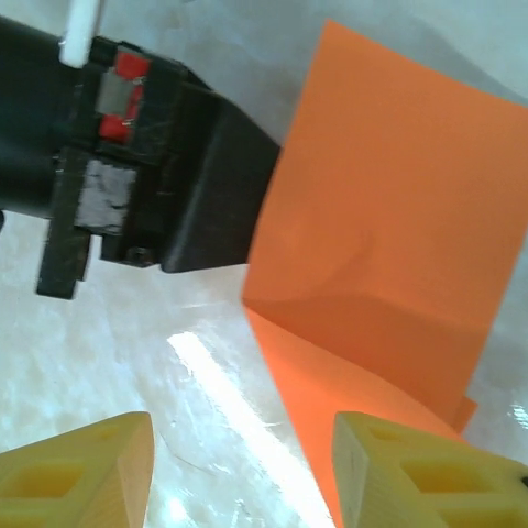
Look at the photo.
Input: pointing at the sheet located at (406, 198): required horizontal and vertical move
Use centimeters. Just the number. Count right and up as positive.
Output: (6.0, 2.7)
Input: tcp to the sheet along the approach axis, how far
Use centimeters. Just the number.
Output: 8.5
